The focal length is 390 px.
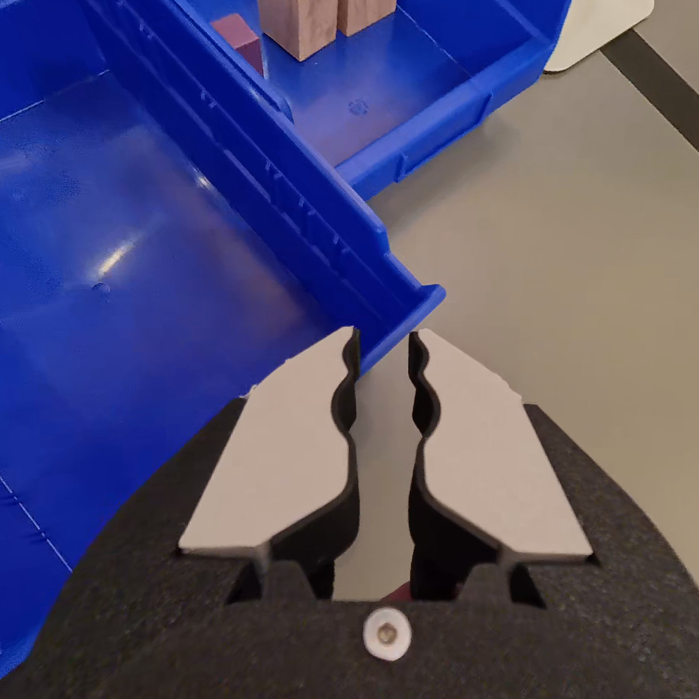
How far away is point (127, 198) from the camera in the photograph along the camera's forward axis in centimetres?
25.8

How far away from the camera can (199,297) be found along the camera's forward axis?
24.1cm

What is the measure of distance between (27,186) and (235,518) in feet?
0.93

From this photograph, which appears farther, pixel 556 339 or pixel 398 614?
pixel 556 339

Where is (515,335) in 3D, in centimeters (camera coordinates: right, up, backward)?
(11.2, 0.9, -24.9)

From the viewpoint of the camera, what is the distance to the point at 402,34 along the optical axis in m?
0.31

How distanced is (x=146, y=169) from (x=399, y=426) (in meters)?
0.23

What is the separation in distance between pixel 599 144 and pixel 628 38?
12.4 cm

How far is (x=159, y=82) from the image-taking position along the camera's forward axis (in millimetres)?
226

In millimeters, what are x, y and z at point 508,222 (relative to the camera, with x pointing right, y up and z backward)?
(116, 91, -272)

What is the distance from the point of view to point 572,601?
52mm

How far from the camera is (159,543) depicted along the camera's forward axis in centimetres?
6.5

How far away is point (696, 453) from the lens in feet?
0.76

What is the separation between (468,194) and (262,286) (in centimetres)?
16.0

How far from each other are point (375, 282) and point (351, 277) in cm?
1.8

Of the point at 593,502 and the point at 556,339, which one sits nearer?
the point at 593,502

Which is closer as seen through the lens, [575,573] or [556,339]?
[575,573]

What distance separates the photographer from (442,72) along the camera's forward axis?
11.82 inches

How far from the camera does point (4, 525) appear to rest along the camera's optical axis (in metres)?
0.19

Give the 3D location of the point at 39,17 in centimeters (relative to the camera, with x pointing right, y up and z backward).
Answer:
(-17.1, 18.6, -24.5)

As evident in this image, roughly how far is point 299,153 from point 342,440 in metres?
0.13
